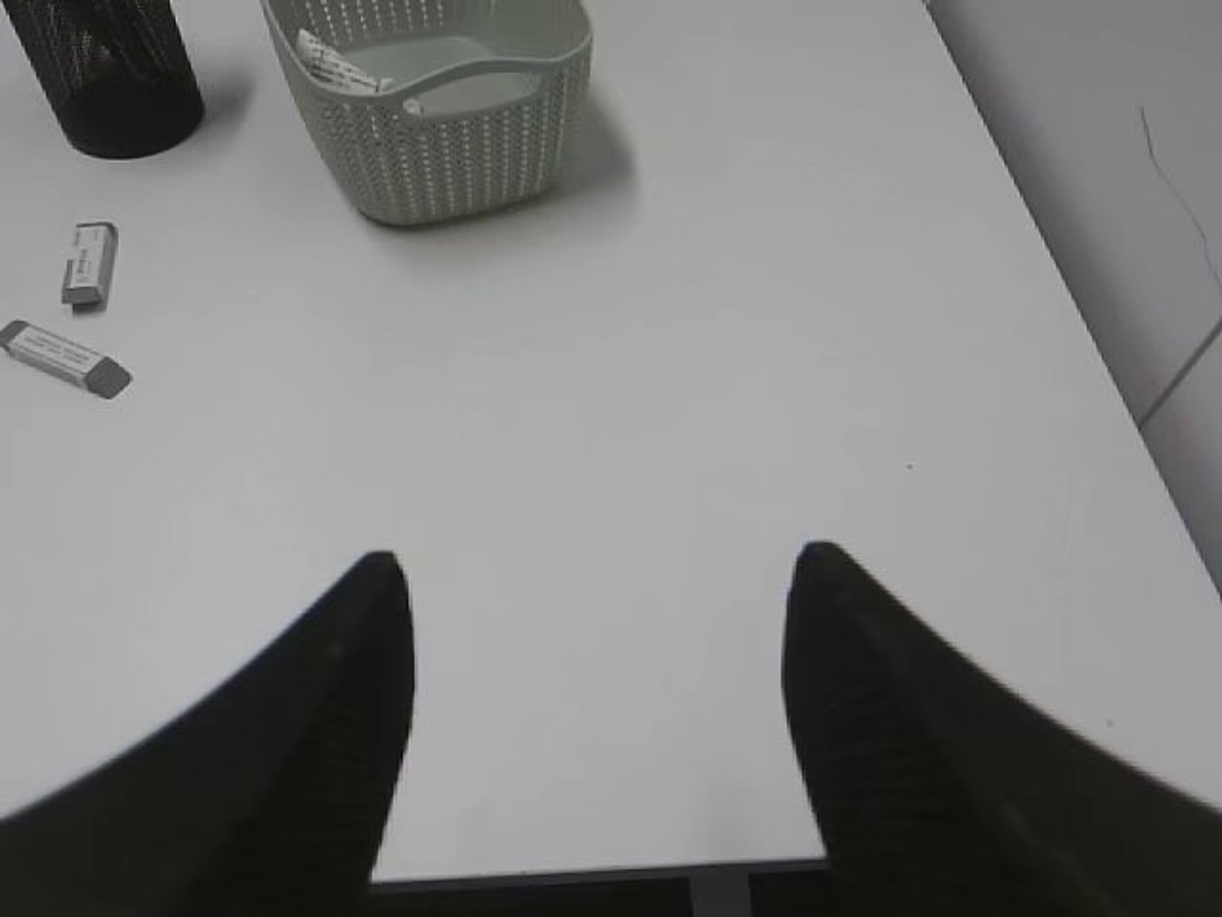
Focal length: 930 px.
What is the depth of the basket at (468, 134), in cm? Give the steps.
Physical size ≈ 13.6 cm
Opposite edges: (300, 112), (579, 112)
Size in pixels = 579 - 300 = 279 px
Distance = focal length × physical size / size in pixels = 930 × 13.6 / 279 = 45.3 cm
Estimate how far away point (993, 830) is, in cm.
6.5
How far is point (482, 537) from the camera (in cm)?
38.4
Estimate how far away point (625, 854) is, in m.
0.313
